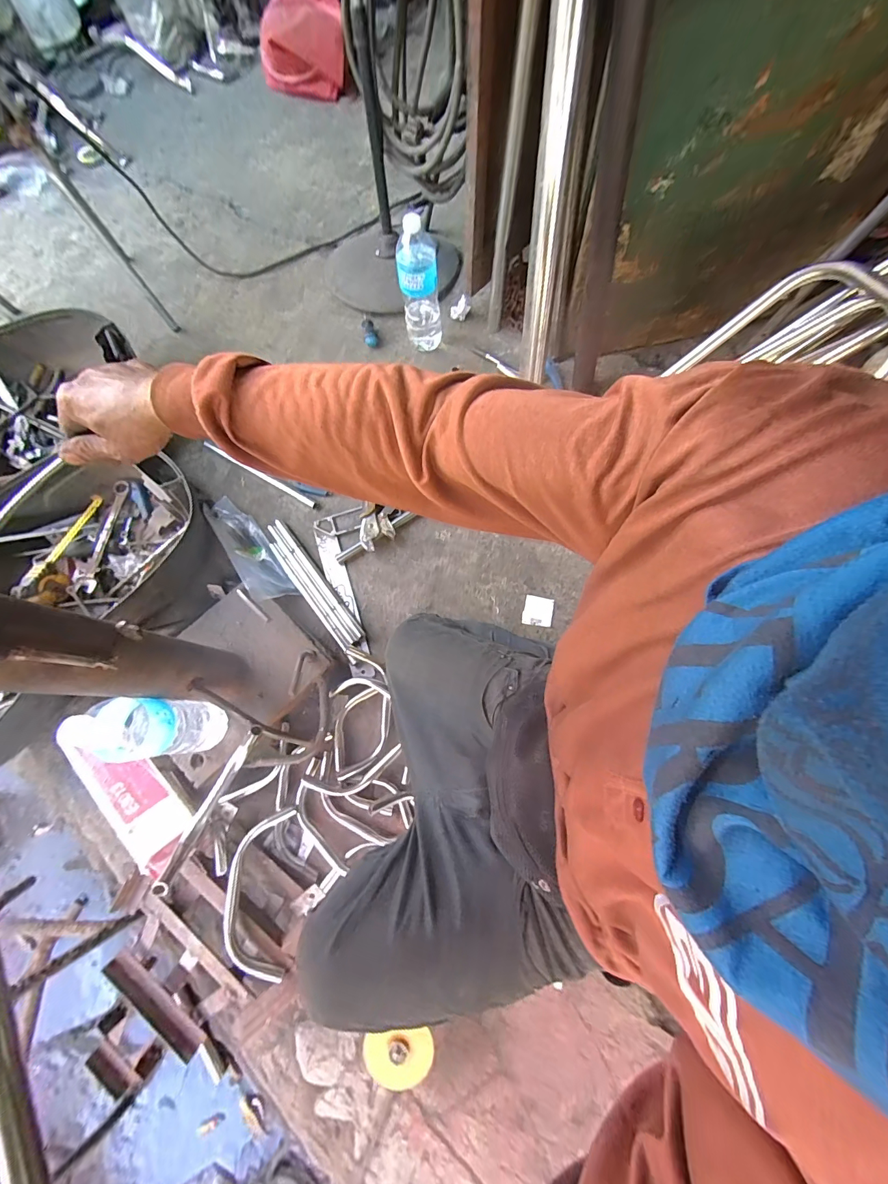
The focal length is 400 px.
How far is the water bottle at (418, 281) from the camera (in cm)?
85.4
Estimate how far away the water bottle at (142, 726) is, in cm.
57.7
